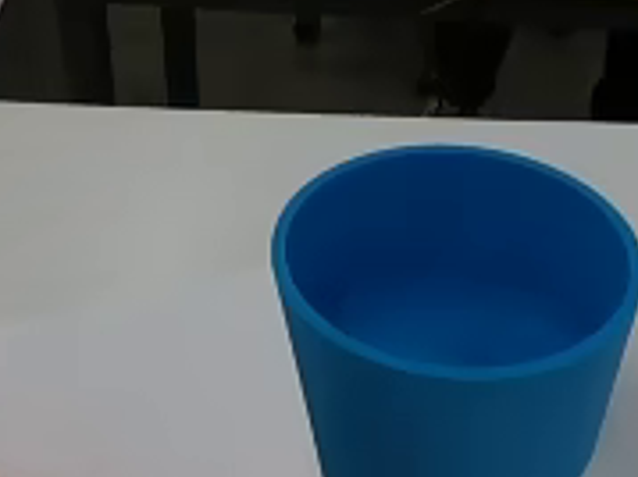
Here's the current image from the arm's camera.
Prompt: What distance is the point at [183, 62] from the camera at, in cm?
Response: 198.9 cm or so.

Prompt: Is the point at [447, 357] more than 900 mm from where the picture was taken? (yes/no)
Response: no

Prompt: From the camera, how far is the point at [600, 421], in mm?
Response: 506 mm from the camera.

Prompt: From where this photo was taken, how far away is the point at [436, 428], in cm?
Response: 45.3 cm from the camera.

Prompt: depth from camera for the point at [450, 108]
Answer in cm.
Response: Approximately 230.7 cm.

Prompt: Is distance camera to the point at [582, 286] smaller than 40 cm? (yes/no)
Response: no

